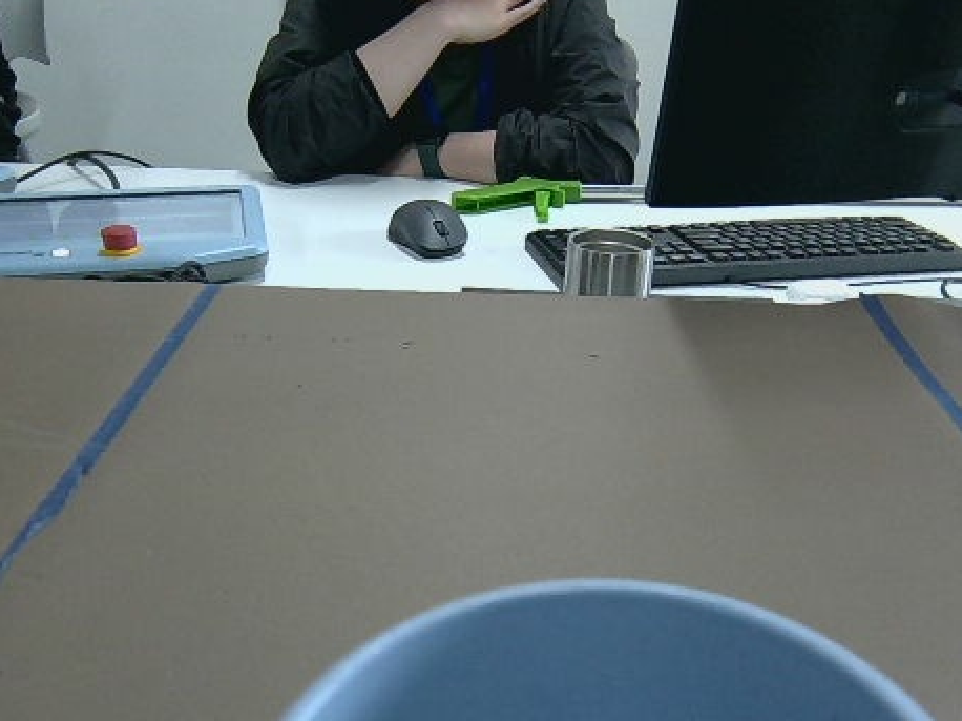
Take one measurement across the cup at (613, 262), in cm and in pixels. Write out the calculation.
True size ≈ 5.6 cm
Edge pixels: (566, 262), (652, 262)
Size in pixels = 652 − 566 = 86 px
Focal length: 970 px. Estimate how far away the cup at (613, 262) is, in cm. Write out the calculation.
Depth = focal length × true size / size in pixels = 970 × 5.6 / 86 = 63.2 cm
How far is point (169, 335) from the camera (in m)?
0.524
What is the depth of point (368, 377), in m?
0.489
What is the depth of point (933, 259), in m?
0.972
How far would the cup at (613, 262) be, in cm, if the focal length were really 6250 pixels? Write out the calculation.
Depth = focal length × true size / size in pixels = 6250 × 5.6 / 86 = 407.0 cm
